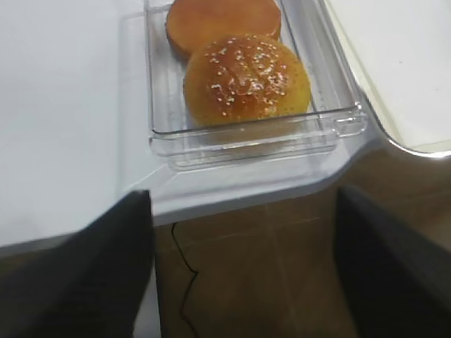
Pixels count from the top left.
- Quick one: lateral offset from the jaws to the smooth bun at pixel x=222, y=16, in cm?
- left by 1.1 cm
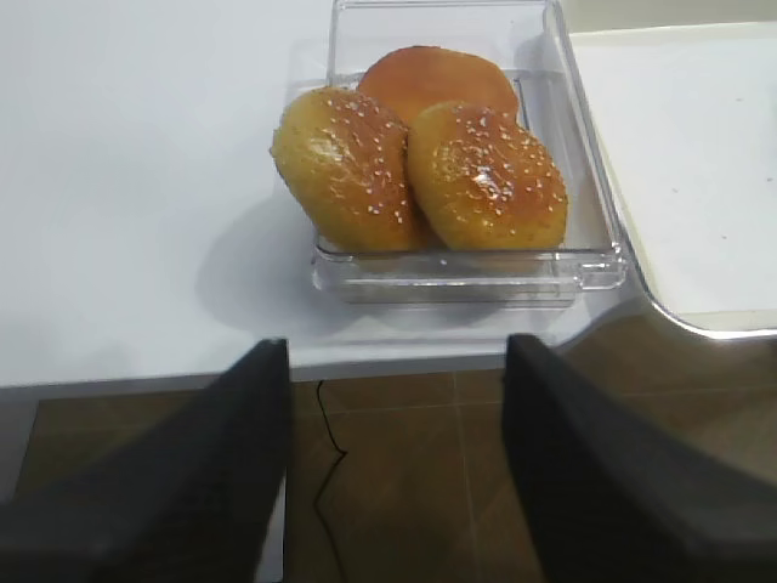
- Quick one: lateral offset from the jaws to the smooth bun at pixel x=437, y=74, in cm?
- right by 3.0 cm
